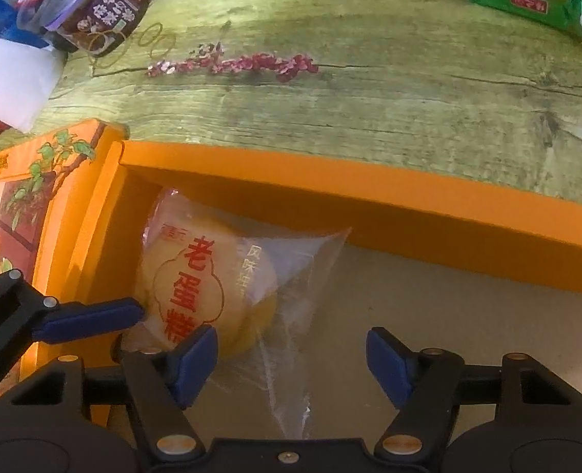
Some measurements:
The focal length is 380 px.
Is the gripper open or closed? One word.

Open

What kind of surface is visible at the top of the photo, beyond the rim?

Greenish wood-grain surface

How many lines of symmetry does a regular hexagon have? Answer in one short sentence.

A regular hexagon has six lines of symmetry.

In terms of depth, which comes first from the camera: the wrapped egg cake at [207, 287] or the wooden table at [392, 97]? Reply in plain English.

Should be the wrapped egg cake.

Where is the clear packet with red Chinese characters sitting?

It's inside the orange-rimmed box, near its left end.

